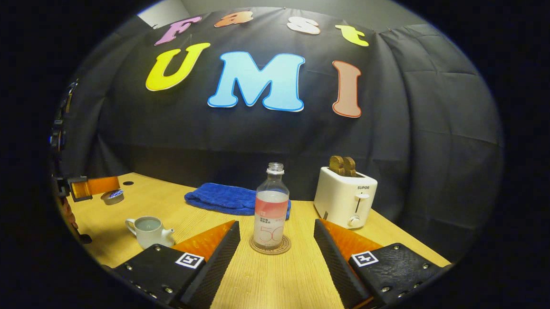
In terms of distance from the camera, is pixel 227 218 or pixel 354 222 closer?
pixel 354 222

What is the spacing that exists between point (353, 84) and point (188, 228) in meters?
0.833

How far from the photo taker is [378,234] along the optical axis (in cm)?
28.3

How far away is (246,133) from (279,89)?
22.5cm

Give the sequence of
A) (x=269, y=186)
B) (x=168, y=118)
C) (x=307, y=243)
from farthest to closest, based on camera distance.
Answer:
1. (x=168, y=118)
2. (x=307, y=243)
3. (x=269, y=186)

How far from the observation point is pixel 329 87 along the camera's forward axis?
537 millimetres

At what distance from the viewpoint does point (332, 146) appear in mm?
564

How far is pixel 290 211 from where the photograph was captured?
18.41 inches

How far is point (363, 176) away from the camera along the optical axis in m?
0.368

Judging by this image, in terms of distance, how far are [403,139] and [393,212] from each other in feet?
1.383

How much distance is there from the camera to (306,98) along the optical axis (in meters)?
0.535

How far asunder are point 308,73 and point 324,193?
52.5cm

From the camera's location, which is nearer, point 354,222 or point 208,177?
point 354,222

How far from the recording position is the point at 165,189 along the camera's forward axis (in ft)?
1.496

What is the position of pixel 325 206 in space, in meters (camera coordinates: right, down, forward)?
(0.145, 0.170, 0.392)

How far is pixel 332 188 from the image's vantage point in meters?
0.363

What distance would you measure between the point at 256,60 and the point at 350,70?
42.5cm

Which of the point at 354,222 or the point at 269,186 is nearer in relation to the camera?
the point at 269,186

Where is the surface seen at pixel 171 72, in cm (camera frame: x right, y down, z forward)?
(-46.1, -41.9, 45.2)

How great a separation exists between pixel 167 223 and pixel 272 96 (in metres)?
0.571

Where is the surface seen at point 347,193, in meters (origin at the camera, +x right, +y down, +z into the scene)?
(0.171, 0.103, 0.315)

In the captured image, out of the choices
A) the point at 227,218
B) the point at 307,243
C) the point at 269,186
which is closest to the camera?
the point at 269,186

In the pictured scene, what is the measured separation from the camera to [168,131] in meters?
0.500
